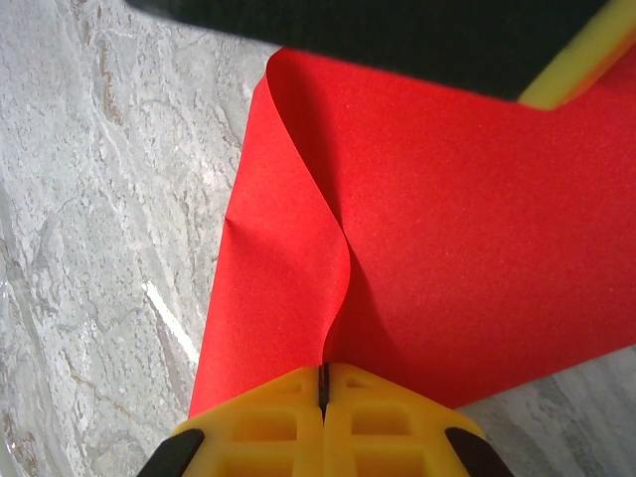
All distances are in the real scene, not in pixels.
**Question:** Measure the spot at pixel (17, 291) to the spot at pixel (46, 376), straight line.
**Answer:** Around 1.7 inches.

**Question:** What is the direct line distance between the spot at pixel (424, 157) and the spot at pixel (178, 32)?
**Answer:** It's about 3.7 inches.

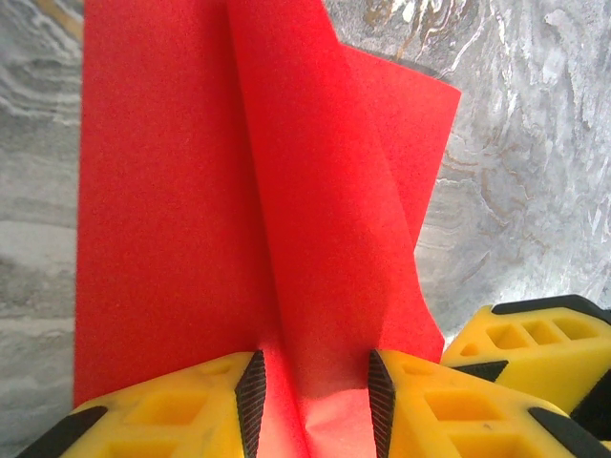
**Question:** Measure the spot at pixel (470, 162) to the spot at pixel (339, 176), straight line.
**Answer:** Around 2.9 inches.

**Question:** What is the direct line distance between the spot at pixel (193, 196) and the spot at pixel (402, 45)?
**Answer:** It's about 2.5 inches.

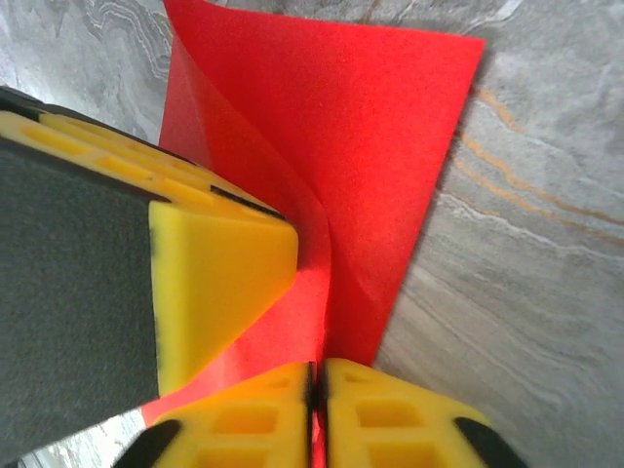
**Question:** Measure the spot at pixel (466, 60) to the spot at pixel (282, 129), straight line.
**Answer:** Around 1.7 inches.

**Question:** What is the direct line distance between the spot at pixel (514, 275) and the spot at pixel (307, 272)?
**Answer:** It's about 1.8 inches.

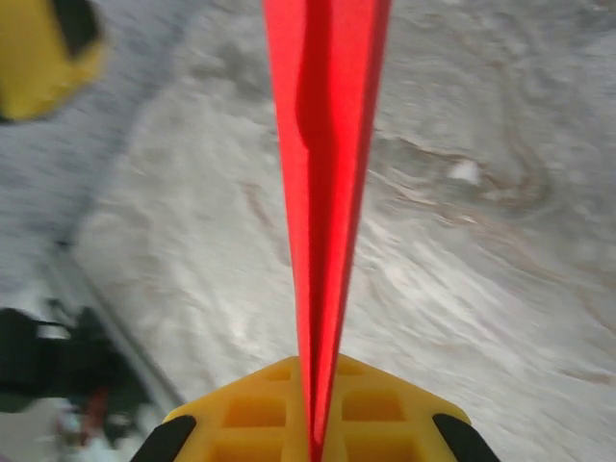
**Question:** Measure the spot at pixel (95, 281) to the spot at pixel (192, 296), straight line.
**Answer:** Around 8.6 inches.

**Question:** What is the direct line distance between the spot at pixel (192, 267) and the spot at pixel (350, 341)?
**Answer:** It's about 8.4 inches.

